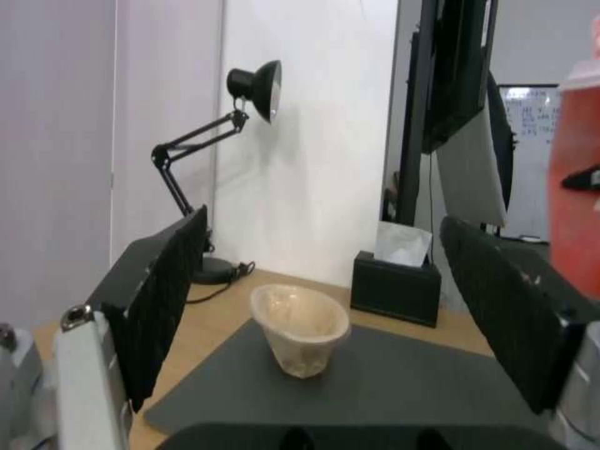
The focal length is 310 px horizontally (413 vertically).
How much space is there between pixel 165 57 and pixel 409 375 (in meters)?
1.001

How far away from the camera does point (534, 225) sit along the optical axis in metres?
2.370

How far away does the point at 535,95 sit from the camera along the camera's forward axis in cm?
234.2

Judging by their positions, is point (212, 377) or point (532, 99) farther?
point (532, 99)

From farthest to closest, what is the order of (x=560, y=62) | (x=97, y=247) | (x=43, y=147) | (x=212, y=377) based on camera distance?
(x=560, y=62) > (x=97, y=247) > (x=43, y=147) > (x=212, y=377)

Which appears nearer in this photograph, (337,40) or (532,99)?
(337,40)

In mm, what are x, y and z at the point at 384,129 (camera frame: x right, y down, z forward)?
(244, -203, 852)

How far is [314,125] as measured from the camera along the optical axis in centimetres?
90.9

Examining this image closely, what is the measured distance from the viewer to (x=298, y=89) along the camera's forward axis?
91.7 centimetres

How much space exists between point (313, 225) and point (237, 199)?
0.263m

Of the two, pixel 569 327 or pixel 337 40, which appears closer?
pixel 569 327

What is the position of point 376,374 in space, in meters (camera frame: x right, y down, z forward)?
(0.126, 0.177, 0.482)

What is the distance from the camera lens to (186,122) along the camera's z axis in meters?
0.991

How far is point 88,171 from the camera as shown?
3.213 feet

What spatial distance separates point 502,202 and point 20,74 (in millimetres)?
2004

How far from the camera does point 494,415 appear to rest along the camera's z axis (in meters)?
0.411

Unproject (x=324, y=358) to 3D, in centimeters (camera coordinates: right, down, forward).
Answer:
(3.9, 14.4, 44.0)

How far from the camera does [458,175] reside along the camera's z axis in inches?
73.24

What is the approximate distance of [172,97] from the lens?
0.999 metres

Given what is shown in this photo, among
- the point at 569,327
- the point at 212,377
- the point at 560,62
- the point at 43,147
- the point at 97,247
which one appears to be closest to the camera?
the point at 569,327

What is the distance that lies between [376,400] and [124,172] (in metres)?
1.022

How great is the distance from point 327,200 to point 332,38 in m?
0.352

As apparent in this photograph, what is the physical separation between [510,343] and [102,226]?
1.215 metres
